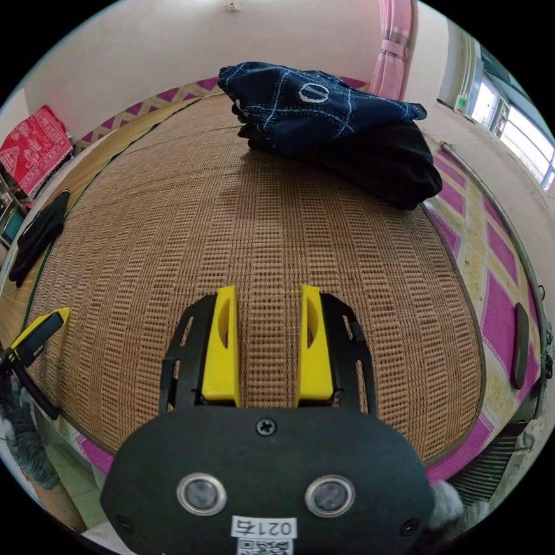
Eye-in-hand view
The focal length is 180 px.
<question>For this image, determine the depth of pixel (227, 216).</question>
<answer>10.7 inches</answer>
<question>Need to know the nearer one: pixel (128, 402) or pixel (331, 207).</question>
<answer>pixel (128, 402)</answer>
<question>Which is further into the scene, pixel (314, 134) or pixel (328, 152)?</question>
<answer>pixel (328, 152)</answer>
<question>What's the depth to pixel (254, 235)?</question>
<answer>9.9 inches</answer>
